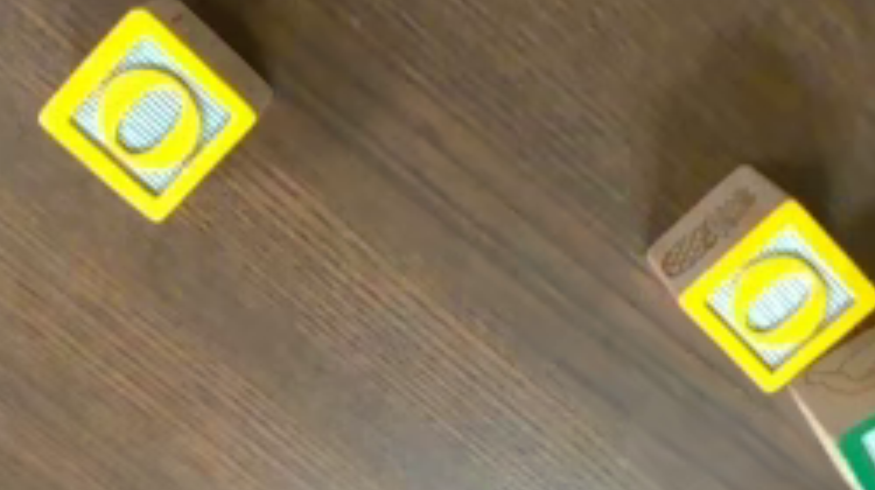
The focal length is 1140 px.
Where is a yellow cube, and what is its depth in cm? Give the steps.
Position in the image: (152, 110)
Endpoints: (95, 174), (216, 39)
Span in the image = √((216 − 95)² + (174 − 39)²) = 181 px
Actual span ≈ 3.5 cm
Depth = focal length × actual span ÷ span in the image = 1140 × 3.5 ÷ 181 = 22.0 cm
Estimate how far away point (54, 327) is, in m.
0.258
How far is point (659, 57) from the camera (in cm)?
24.0
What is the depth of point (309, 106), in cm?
24.3
